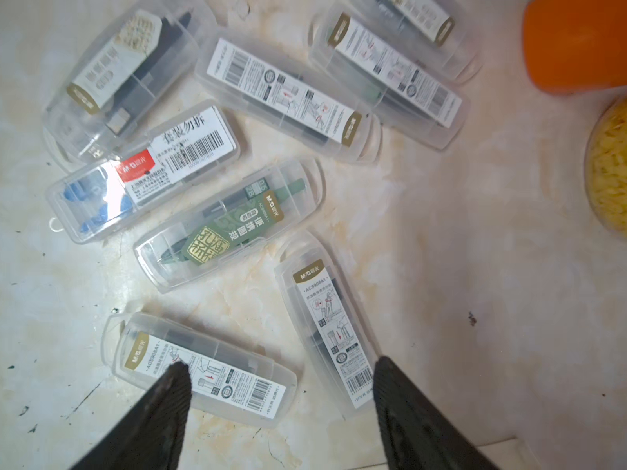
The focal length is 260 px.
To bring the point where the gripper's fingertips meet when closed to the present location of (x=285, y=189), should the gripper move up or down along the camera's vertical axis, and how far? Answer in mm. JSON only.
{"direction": "up", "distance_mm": 80}

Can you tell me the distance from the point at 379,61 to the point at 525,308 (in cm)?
24.7

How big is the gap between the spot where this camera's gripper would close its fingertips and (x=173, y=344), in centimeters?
12.3

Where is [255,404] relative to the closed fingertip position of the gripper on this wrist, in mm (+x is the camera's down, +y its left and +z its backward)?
(70, 33, -99)

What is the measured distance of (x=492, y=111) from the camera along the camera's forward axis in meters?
0.25

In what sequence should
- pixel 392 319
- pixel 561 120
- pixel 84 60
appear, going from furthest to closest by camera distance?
1. pixel 561 120
2. pixel 392 319
3. pixel 84 60

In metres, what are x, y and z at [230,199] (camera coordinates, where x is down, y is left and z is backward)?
(-0.024, 0.061, -0.184)

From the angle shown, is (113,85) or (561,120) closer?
(113,85)

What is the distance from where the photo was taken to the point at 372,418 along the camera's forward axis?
240 mm

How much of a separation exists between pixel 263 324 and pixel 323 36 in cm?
21.1

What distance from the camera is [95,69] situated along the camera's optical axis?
0.15 metres

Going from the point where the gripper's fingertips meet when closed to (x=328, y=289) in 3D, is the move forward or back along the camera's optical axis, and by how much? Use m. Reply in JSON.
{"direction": "forward", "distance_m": 0.114}

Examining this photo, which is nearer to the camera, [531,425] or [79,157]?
[79,157]

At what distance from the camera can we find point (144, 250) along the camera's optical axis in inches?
6.86

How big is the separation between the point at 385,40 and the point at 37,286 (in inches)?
12.17

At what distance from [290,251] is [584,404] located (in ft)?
1.07

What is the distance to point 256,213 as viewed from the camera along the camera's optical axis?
18.8cm

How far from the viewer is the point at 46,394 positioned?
0.17m

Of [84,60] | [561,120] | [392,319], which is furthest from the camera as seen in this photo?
[561,120]

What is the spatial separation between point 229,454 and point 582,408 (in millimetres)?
339

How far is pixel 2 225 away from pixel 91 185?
68 millimetres

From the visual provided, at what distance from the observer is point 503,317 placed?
268 millimetres

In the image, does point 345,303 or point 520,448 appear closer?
point 345,303

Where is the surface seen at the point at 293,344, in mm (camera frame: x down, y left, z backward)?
(84, 18, -219)

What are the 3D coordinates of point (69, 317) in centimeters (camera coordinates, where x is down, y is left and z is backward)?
(5.6, 17.7, -17.2)

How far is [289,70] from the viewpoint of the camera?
18.8 cm

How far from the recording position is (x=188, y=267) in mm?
180
